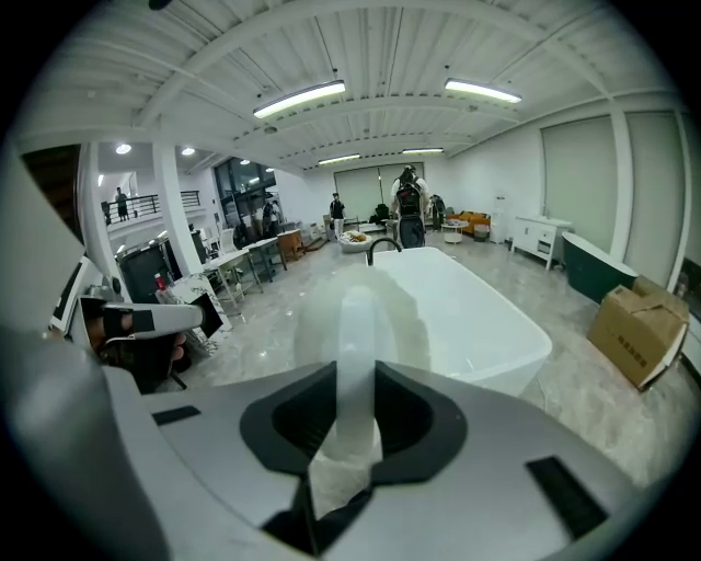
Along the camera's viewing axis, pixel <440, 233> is 458 cm out.
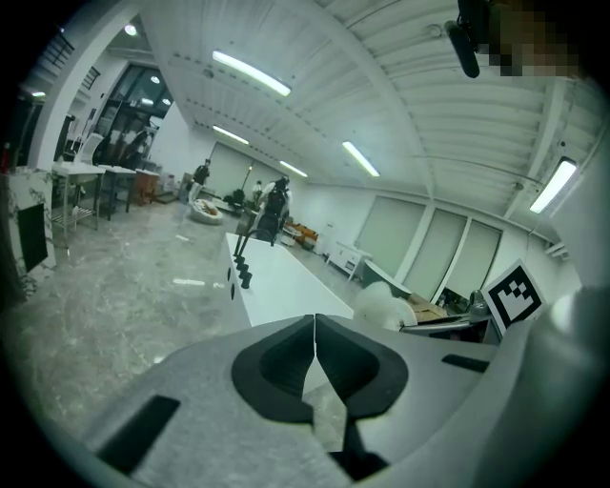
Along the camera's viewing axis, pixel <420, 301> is 215 cm out.
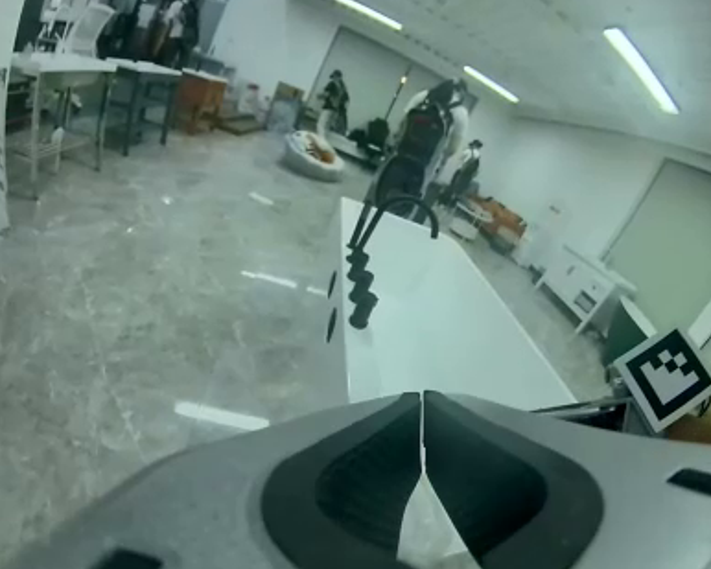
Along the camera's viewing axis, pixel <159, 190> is 186 cm out.
